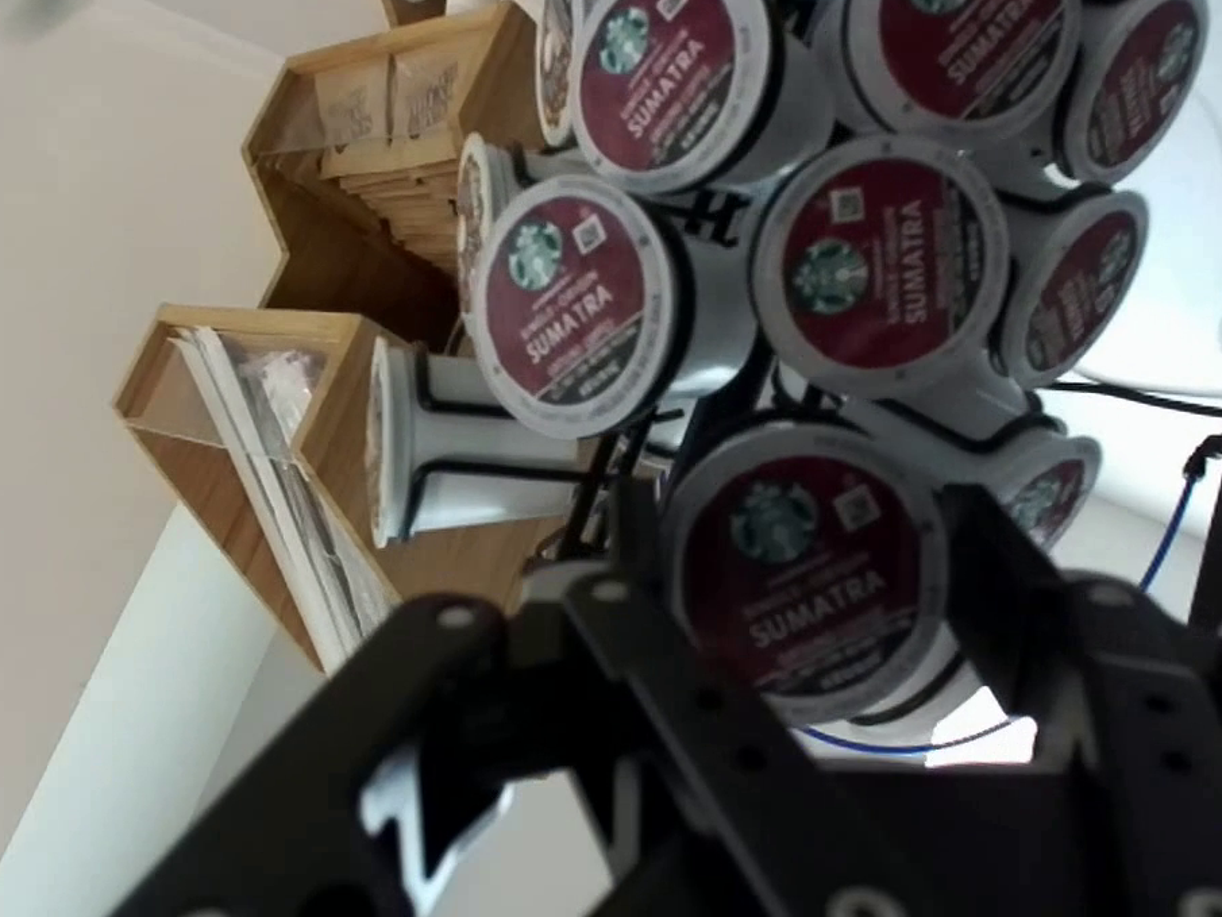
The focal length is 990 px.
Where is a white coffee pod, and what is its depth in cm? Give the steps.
Pixel: (812, 580)
Edges: (699, 460), (923, 657)
Apparent span = √((923 - 699)² + (657 - 460)²) = 298 px
Actual span ≈ 4.7 cm
Depth = focal length · actual span / apparent span = 990 · 4.7 / 298 = 15.6 cm
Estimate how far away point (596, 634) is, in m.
0.11
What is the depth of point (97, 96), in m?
0.56
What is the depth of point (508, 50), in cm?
38.0
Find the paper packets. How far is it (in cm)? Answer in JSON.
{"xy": [424, 95], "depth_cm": 41.4}
